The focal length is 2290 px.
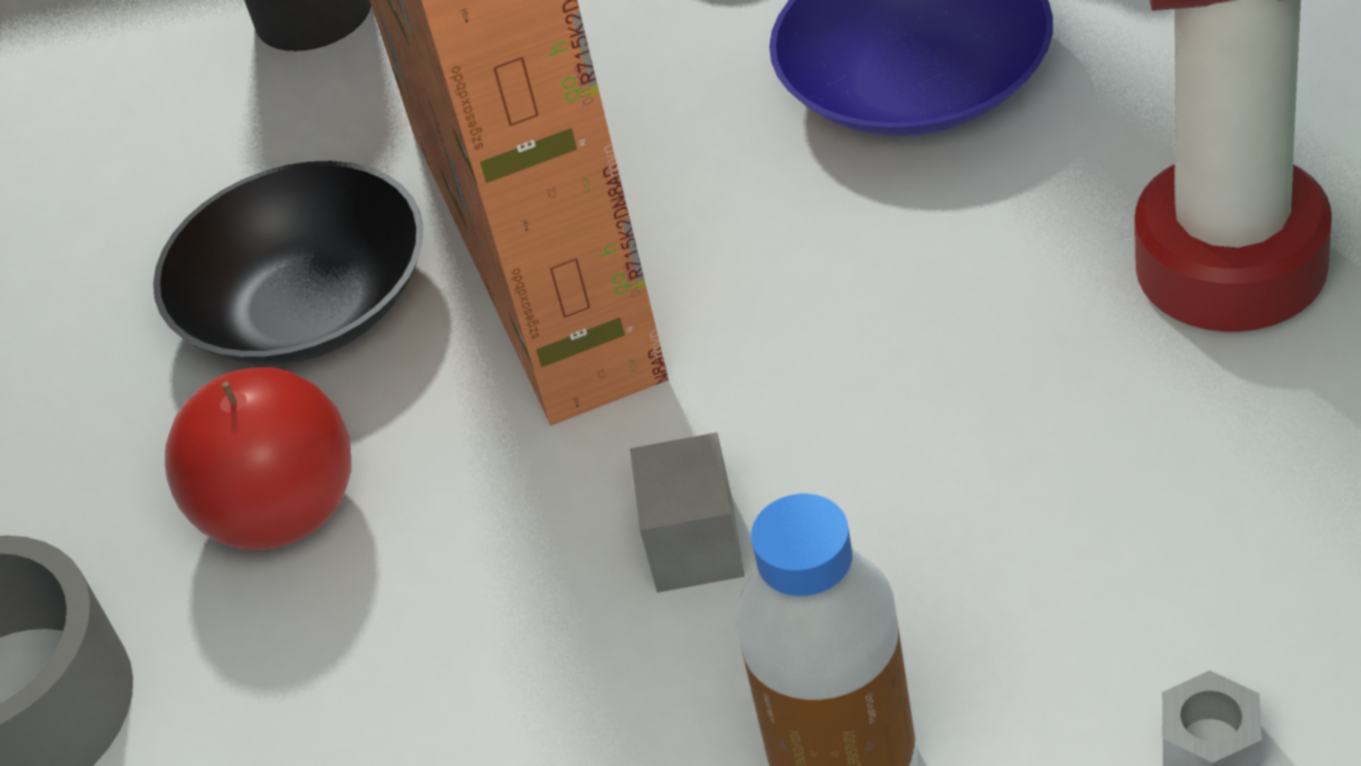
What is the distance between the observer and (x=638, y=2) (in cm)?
110.6

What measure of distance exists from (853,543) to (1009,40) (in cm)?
28.3

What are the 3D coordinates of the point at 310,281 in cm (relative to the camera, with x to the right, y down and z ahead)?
(-16.2, -4.4, 100.2)

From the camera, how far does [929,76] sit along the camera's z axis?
1.03m

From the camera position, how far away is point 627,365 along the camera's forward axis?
0.92 m

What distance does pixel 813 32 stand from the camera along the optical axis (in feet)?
3.43

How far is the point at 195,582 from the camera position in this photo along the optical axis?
90.0cm

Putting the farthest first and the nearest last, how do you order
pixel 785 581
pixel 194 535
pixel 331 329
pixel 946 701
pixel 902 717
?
pixel 331 329, pixel 194 535, pixel 946 701, pixel 902 717, pixel 785 581

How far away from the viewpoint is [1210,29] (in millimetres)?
812

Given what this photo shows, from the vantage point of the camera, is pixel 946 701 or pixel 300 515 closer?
pixel 946 701

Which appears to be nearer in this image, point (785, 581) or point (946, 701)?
point (785, 581)

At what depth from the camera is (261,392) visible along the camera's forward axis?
87.3 centimetres

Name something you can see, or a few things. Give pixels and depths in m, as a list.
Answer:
- bowl [908, 58]: 1.039 m

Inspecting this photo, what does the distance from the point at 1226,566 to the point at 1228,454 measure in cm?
5.3

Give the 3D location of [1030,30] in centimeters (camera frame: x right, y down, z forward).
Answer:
(15.5, -15.6, 101.6)

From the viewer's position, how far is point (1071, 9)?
1.05 metres

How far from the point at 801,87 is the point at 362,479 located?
0.871ft

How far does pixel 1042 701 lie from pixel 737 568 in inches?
4.95
